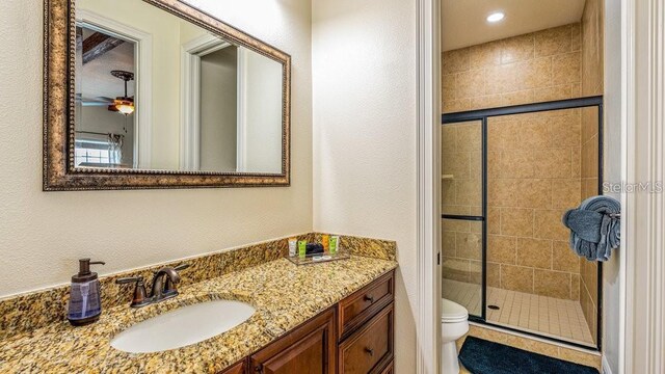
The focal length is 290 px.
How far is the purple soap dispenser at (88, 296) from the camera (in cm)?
83.7
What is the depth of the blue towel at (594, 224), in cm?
115.4
